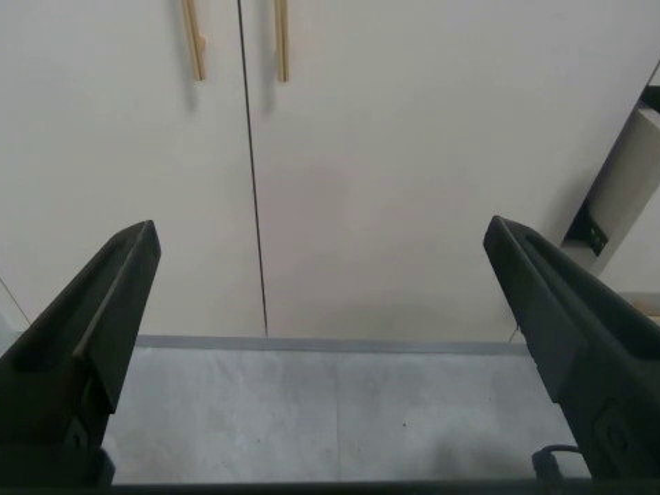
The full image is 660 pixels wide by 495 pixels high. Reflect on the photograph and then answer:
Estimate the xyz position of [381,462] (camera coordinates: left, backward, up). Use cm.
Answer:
(-7.6, -68.0, -32.5)

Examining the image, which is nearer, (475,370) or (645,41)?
(645,41)

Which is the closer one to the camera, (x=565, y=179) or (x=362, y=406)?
(x=565, y=179)

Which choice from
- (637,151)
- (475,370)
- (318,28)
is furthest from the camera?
(475,370)

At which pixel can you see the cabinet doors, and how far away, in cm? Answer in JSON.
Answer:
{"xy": [403, 165], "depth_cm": 51.7}

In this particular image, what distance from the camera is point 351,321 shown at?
2.296 feet

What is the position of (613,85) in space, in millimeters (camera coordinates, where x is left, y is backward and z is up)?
(-281, -470, 160)

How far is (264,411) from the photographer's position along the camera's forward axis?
72.4cm

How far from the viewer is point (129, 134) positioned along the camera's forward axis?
0.467 metres

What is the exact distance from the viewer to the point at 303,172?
0.514 metres

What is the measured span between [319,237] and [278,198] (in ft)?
0.261

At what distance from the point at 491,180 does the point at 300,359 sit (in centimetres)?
45.2

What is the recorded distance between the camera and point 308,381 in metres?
0.770

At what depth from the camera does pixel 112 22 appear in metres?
0.392

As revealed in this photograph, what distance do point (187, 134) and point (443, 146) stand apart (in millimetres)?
277

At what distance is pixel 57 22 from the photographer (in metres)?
0.388

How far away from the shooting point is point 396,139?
49.4 centimetres

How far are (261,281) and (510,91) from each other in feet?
1.251
